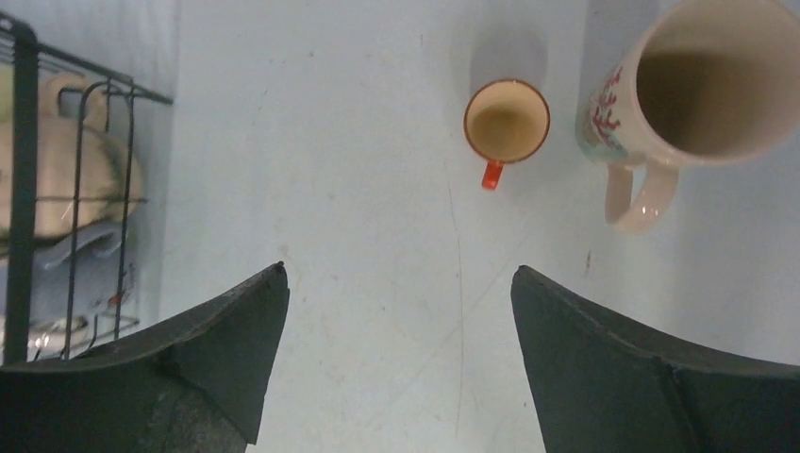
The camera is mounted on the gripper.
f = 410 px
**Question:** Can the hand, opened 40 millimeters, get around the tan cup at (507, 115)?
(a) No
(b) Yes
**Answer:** a

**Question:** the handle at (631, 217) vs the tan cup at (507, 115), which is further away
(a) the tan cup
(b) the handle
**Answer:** a

